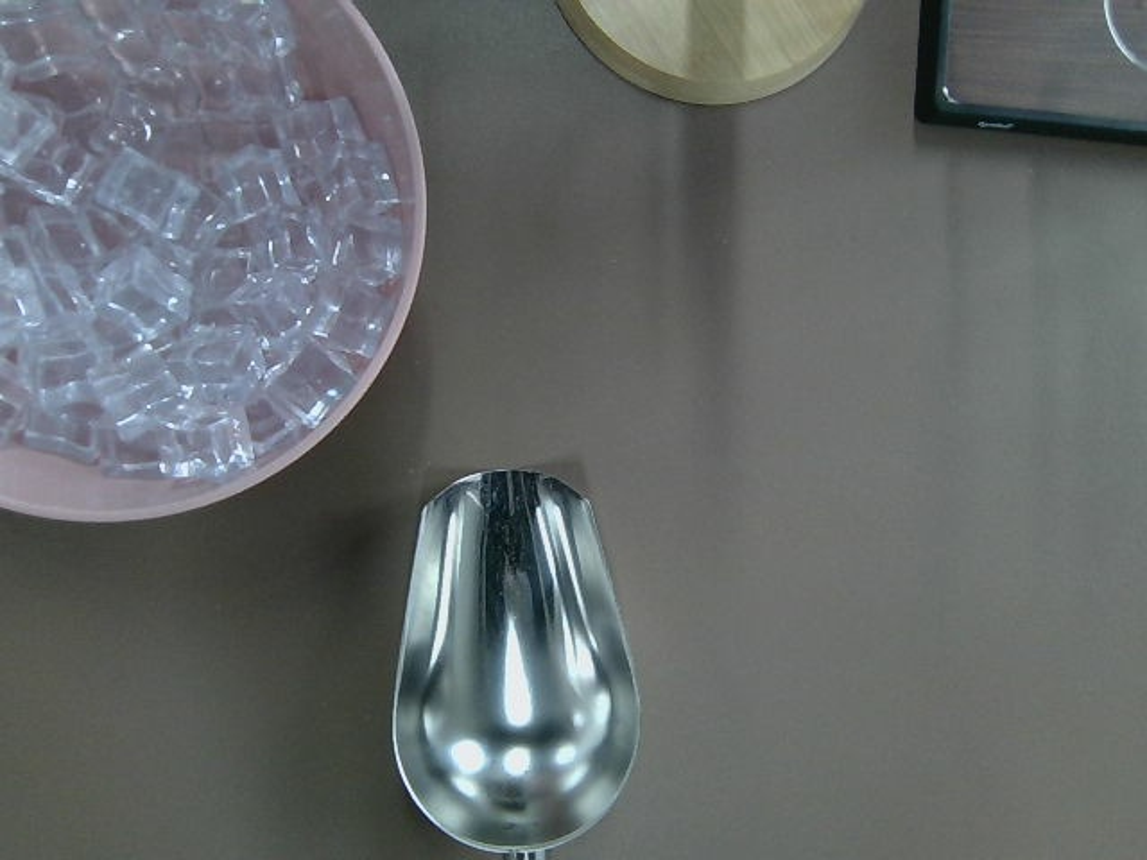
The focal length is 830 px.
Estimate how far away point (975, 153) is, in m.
0.383
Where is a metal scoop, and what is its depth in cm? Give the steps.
Pixel: (515, 697)
Endpoints: (400, 664), (629, 664)
Size in the image = 629 - 400 = 229 px
True size ~ 9.2 cm
Depth = focal length * true size / size in the image = 830 * 9.2 / 229 = 33.3 cm
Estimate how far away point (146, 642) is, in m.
0.352
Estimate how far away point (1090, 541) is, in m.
0.392
